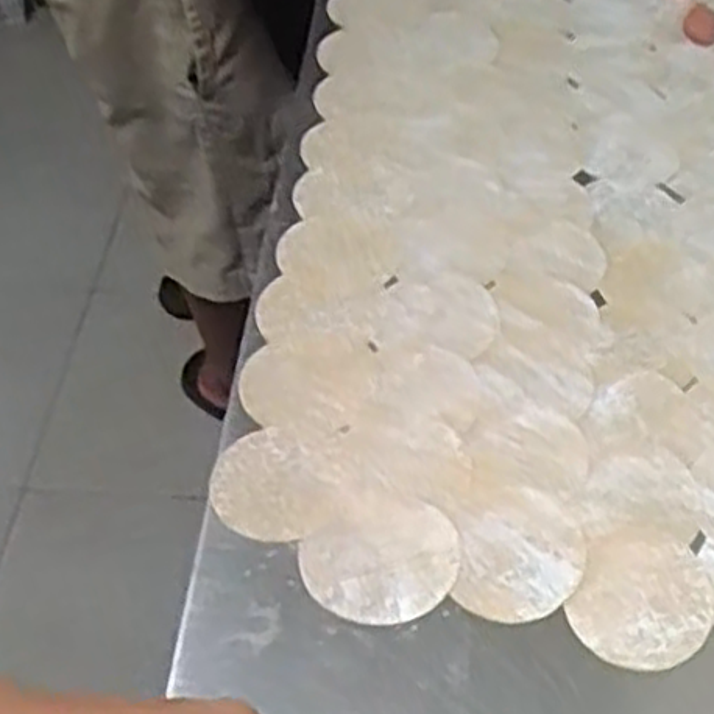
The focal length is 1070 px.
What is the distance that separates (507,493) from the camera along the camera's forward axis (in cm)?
61.7

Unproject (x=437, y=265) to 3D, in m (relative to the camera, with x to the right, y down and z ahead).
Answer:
(0.055, -0.063, 0.738)

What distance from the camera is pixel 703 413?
65.7 centimetres

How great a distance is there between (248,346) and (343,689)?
0.253 metres

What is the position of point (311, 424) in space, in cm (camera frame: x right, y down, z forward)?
(-2.7, 4.1, 66.0)

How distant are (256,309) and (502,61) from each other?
319 mm

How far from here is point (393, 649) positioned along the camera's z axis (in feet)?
1.850

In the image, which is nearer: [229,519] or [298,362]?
[229,519]

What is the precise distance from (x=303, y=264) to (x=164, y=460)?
98.0 cm

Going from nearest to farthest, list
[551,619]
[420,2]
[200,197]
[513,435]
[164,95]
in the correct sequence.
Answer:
[551,619] < [513,435] < [420,2] < [164,95] < [200,197]

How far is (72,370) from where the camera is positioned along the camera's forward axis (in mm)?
1730

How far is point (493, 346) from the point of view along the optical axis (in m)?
0.694

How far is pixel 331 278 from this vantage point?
729 millimetres

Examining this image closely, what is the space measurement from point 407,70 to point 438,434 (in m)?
0.327

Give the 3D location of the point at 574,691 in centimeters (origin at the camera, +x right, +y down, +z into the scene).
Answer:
(11.3, 17.5, 54.8)

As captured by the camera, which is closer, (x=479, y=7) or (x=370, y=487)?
(x=370, y=487)

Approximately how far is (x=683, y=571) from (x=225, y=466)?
10.73 inches

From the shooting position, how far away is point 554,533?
1.973ft

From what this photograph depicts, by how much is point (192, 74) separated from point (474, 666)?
72.8 cm

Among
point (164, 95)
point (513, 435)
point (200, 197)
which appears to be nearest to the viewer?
point (513, 435)

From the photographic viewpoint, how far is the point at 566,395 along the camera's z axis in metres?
0.672

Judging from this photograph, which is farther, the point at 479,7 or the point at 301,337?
the point at 479,7

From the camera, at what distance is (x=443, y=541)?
60.0 cm
